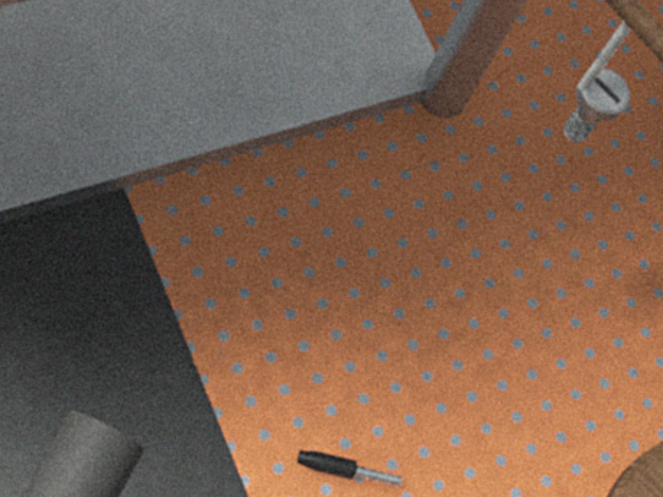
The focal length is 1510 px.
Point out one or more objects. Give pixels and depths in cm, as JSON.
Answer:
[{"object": "plug", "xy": [344, 467], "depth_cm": 54.1}, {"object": "bolt", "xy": [597, 104], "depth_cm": 43.3}]

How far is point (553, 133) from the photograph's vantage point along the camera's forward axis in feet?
2.048

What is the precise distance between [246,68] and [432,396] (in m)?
0.147

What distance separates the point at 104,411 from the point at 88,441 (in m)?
0.154

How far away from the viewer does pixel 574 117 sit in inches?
17.72

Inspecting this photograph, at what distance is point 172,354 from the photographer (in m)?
0.553

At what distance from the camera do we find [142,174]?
0.570 meters

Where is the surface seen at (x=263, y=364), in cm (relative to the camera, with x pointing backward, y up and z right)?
(-55.8, -4.3, -2.5)

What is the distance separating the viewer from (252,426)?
54.8cm

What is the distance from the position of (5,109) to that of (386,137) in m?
0.148

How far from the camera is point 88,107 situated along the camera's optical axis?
57.3 centimetres

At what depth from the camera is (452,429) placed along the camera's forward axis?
22.16 inches

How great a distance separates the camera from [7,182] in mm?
555

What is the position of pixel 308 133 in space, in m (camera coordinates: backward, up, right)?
(-0.599, 0.045, -0.009)
